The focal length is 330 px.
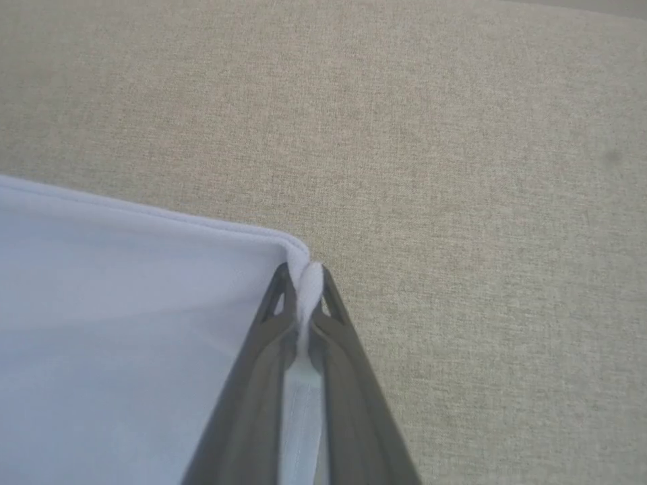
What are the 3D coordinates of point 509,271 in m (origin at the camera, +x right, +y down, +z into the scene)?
(0.098, 0.015, 0.184)

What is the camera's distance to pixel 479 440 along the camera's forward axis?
16.6cm

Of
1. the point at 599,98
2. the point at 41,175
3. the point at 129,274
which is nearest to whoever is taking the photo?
the point at 129,274

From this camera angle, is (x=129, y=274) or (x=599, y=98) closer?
(x=129, y=274)

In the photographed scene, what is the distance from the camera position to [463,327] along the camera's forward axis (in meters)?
0.176

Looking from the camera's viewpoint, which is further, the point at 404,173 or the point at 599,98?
the point at 599,98

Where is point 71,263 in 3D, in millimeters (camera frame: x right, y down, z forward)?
(-126, 11, 152)

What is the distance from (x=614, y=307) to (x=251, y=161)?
0.688 ft

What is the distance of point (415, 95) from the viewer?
209mm

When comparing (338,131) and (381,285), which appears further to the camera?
(338,131)

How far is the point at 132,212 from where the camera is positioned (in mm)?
166

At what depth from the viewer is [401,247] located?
18.4 cm

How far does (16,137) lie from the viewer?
7.26 inches

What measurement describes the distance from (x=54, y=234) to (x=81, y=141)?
2.62 inches

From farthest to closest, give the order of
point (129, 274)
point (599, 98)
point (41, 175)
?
point (599, 98) → point (41, 175) → point (129, 274)

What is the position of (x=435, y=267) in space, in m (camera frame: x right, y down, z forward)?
(0.059, 0.013, 0.182)

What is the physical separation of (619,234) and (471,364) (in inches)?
4.37

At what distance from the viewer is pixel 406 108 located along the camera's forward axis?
0.206 meters

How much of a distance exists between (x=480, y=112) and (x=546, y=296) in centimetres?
11.1

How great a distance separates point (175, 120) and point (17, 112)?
0.107 metres

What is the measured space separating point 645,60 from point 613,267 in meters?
0.153

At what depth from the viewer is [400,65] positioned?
214mm

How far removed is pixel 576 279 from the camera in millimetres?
185
